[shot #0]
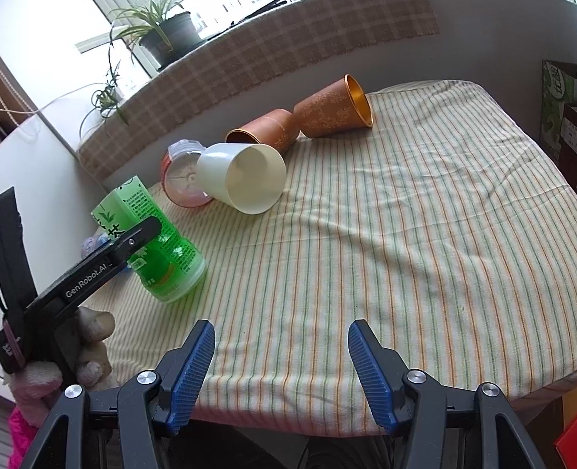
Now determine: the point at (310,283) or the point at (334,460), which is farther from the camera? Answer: The point at (334,460).
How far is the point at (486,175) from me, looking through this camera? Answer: 19.0cm.
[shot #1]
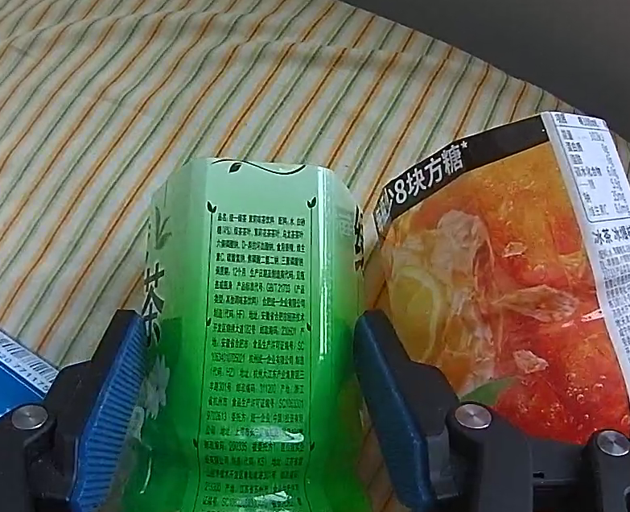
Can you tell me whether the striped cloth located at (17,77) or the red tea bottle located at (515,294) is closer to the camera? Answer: The red tea bottle.
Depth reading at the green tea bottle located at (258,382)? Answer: 10.2cm.
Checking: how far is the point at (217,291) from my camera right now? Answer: 10.6cm.
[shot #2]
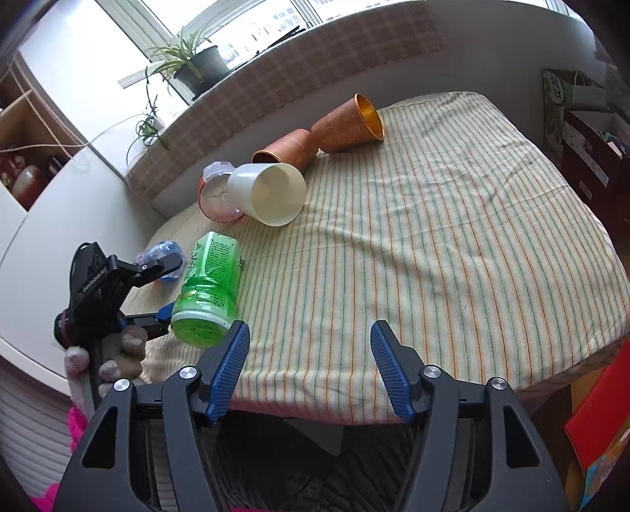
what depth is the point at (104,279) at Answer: 14.9cm.
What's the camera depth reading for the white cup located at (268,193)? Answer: 26.9cm.
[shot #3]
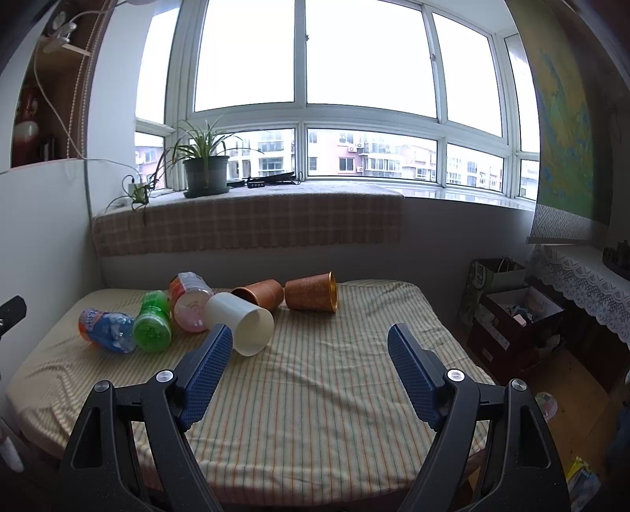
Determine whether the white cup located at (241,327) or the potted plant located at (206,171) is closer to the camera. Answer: The white cup.
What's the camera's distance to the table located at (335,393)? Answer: 25.9cm.
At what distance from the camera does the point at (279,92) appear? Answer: 109.7cm.
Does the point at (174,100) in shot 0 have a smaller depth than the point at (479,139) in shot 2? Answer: No.
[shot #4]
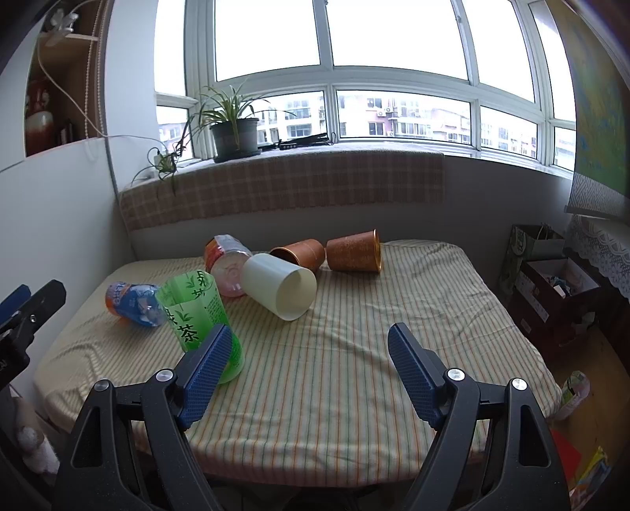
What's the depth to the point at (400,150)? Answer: 50.2cm.
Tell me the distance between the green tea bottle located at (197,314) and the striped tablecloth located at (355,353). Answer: 17.6cm.
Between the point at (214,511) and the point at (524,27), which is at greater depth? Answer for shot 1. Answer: The point at (524,27).
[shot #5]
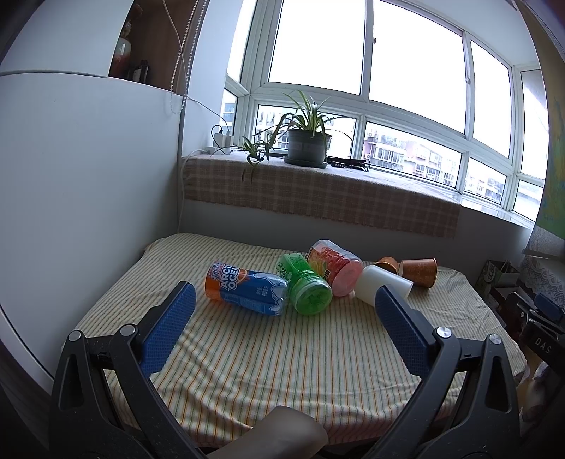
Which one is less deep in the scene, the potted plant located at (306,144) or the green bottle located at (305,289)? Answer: The green bottle.
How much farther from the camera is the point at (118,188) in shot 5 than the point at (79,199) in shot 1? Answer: 21.3cm.
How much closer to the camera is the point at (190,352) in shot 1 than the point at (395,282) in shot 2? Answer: 7.7cm.
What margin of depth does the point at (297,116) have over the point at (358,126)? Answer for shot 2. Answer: 19.9cm.
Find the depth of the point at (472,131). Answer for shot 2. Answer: 21.7cm.
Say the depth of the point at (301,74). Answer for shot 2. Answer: 38.3cm.
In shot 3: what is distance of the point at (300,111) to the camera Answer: 113.5cm.
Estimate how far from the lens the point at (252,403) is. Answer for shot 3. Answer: 24.7cm.
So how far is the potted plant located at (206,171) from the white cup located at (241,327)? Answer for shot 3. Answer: 50.3cm.
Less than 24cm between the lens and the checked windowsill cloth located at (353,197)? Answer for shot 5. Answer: No.
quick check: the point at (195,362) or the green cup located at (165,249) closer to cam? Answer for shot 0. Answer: The point at (195,362).
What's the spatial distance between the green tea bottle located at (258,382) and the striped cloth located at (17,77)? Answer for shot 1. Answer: 16.2cm.
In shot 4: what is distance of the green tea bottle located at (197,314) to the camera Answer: 19.0cm.
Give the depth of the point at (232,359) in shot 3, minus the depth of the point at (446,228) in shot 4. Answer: -26.1cm.
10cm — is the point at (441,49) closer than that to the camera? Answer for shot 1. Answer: No.
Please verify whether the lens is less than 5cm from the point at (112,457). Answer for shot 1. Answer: No.
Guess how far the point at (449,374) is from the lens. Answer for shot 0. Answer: 11.9cm.
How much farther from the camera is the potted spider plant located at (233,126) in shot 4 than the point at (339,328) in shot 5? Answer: 25.8cm.
